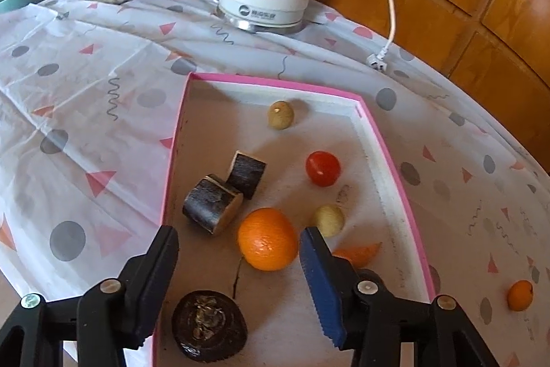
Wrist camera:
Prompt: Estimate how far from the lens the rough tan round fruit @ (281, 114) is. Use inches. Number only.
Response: 10.2

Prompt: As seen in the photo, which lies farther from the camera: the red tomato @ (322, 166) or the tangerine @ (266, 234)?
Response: red tomato

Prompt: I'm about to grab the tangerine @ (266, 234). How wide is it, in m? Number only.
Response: 0.035

